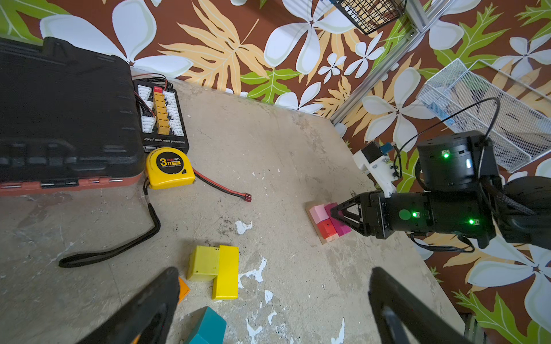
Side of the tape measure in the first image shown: left.
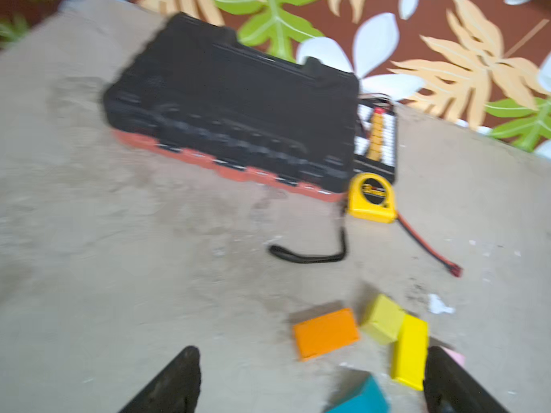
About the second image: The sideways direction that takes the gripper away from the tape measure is left.
